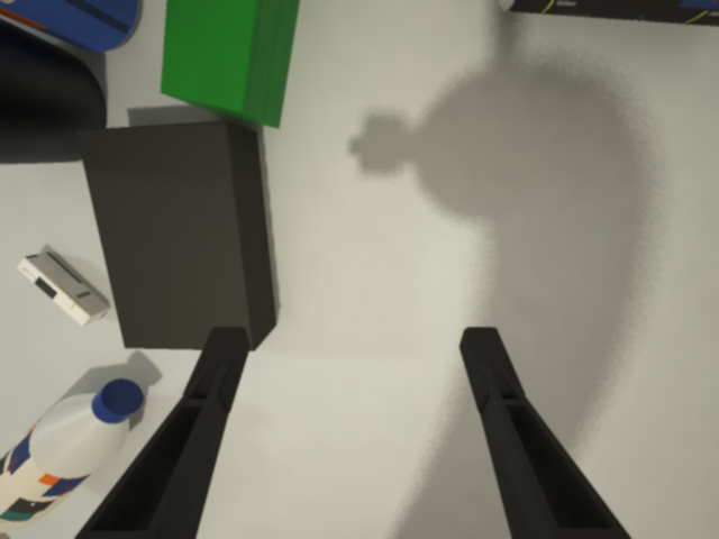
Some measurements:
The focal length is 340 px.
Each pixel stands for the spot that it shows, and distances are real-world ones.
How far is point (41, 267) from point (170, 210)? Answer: 14 centimeters
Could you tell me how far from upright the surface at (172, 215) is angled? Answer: 90°
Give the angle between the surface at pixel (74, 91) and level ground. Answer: 85°
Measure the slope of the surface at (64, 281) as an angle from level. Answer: 90°
